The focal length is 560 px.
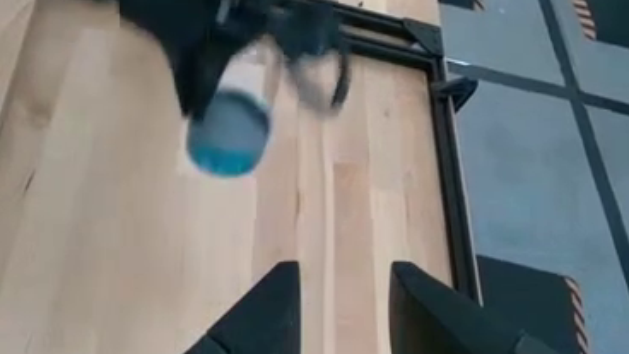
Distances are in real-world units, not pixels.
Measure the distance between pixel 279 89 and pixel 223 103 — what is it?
0.316 meters

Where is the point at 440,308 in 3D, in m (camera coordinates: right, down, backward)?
(0.018, 0.019, -0.082)

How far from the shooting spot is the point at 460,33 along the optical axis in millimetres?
2355

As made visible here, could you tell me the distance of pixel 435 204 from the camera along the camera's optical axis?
2.338 ft

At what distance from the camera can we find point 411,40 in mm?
838

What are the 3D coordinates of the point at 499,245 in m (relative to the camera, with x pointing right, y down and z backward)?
(0.606, 0.226, -1.846)

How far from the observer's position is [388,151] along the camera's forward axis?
2.409ft

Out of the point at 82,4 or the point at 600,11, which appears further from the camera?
the point at 600,11

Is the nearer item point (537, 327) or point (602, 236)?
point (537, 327)

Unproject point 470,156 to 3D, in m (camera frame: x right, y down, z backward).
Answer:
(0.553, -0.072, -2.007)

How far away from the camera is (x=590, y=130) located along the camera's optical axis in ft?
7.543

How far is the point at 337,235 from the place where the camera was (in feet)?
2.107

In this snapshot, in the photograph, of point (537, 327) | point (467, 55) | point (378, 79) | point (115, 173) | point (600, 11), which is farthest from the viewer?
point (600, 11)

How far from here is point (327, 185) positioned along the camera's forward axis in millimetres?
673

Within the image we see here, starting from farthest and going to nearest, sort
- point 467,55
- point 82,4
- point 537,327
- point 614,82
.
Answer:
point 614,82 > point 467,55 > point 537,327 > point 82,4

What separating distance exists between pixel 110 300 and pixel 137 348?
5.4 cm

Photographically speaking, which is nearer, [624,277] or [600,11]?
[624,277]

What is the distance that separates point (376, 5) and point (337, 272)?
454 millimetres

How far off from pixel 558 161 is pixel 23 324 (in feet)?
6.725

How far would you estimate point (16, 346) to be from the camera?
474mm

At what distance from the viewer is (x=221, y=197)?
0.618 meters

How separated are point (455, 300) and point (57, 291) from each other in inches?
20.07

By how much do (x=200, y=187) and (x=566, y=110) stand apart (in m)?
2.078
